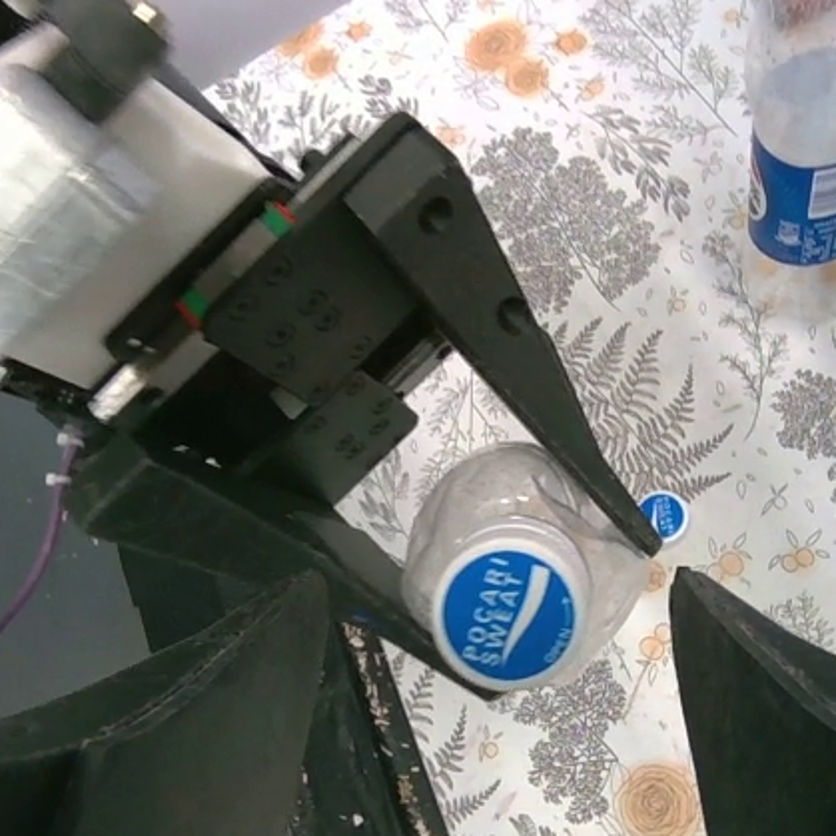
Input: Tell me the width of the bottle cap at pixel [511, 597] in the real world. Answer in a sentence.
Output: The real-world width of the bottle cap at pixel [511, 597] is close to 1.1 inches.
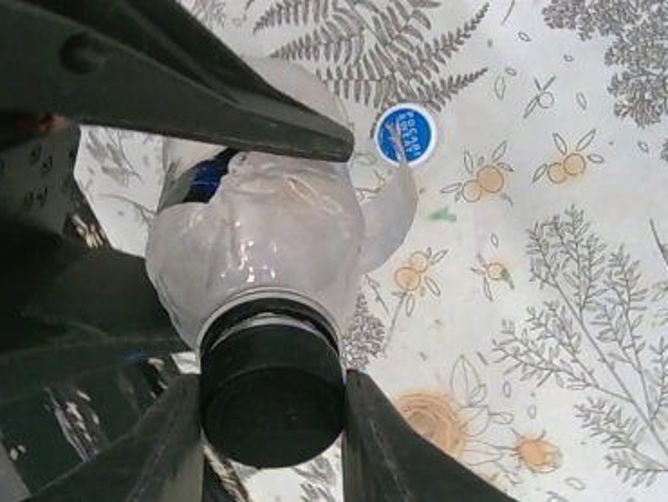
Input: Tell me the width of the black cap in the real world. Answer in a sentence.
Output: The real-world width of the black cap is close to 1.1 inches.
